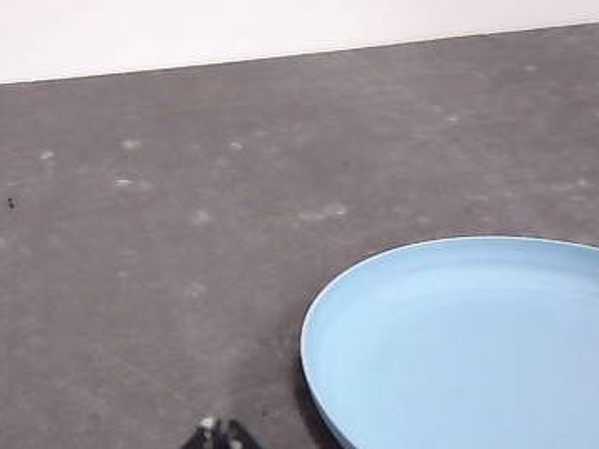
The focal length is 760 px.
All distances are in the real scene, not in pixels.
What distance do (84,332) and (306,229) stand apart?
16.3cm

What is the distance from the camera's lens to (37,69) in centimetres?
74.0

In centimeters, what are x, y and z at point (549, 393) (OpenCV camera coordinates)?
(10.6, 7.2, 33.2)

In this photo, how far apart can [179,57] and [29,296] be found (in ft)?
1.453

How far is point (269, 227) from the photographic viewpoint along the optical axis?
47.7cm

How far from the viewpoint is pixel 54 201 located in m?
0.503

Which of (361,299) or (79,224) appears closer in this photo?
(361,299)

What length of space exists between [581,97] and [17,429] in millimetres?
570

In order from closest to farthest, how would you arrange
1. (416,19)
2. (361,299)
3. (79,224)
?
(361,299) < (79,224) < (416,19)

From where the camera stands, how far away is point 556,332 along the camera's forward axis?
371 millimetres

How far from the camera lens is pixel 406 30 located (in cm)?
86.1

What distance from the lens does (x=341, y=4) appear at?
823 millimetres

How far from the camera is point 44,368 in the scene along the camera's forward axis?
1.117ft

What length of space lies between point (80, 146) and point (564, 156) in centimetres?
36.5

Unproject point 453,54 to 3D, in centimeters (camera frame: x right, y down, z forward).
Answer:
(15.5, -17.3, 82.1)

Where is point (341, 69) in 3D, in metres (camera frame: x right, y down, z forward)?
(0.040, -0.153, 0.779)

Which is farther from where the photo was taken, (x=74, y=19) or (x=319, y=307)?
(x=74, y=19)

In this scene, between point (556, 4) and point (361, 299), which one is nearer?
point (361, 299)

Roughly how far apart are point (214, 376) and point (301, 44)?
1.806ft

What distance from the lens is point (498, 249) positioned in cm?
41.1

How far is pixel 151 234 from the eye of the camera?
1.522ft

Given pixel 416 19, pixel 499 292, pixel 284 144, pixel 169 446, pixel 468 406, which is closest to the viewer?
pixel 169 446

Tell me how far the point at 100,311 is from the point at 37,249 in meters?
0.084
